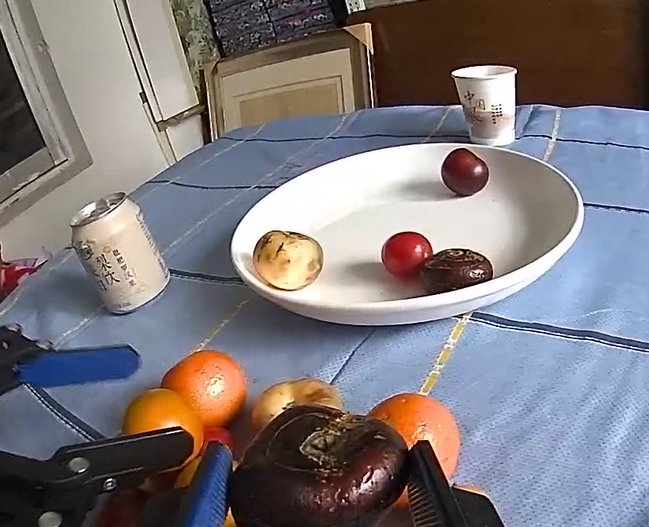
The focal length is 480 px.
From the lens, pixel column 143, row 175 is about 1.578 meters away.
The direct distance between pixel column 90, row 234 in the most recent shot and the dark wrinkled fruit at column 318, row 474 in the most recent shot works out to 0.312 meters.
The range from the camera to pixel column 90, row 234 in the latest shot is 0.345 meters.
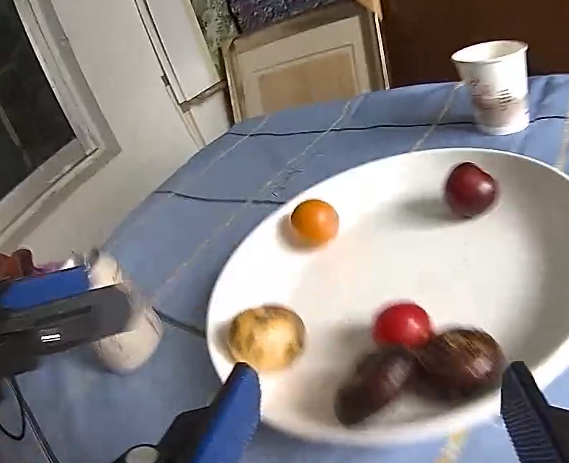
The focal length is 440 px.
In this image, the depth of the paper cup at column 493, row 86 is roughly 0.369 meters.
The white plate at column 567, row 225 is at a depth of 0.234 meters.
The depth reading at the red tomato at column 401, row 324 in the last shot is 0.216 meters.
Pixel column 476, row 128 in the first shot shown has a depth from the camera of 0.509 meters.
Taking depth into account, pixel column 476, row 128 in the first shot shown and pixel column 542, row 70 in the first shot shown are 0.829 meters apart.
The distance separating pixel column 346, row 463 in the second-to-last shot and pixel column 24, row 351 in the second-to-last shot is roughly 0.174 meters.
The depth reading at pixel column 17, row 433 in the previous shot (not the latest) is 0.283 meters.
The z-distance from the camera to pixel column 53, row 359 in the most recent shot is 0.414 meters.
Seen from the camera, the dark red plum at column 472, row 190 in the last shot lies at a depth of 0.285 meters.
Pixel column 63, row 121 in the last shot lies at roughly 1.359 meters from the camera.
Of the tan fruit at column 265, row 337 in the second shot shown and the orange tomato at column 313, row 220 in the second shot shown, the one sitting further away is the orange tomato.
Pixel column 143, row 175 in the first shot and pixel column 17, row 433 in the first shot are 1.426 meters apart.
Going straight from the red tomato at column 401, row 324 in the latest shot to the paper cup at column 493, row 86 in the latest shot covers 0.276 meters.
